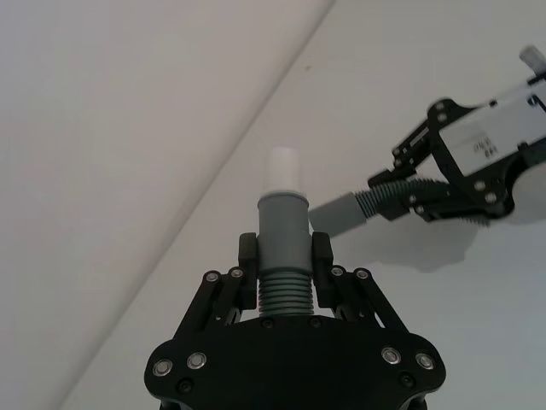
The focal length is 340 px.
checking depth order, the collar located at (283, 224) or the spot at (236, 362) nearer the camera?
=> the spot at (236, 362)
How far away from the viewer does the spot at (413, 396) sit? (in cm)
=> 9.0 cm
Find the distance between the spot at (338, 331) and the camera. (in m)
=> 0.107 m
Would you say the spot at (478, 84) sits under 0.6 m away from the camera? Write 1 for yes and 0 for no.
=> 1
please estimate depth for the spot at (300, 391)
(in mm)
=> 91 mm
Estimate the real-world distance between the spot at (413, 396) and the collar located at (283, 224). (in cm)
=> 8.2 cm
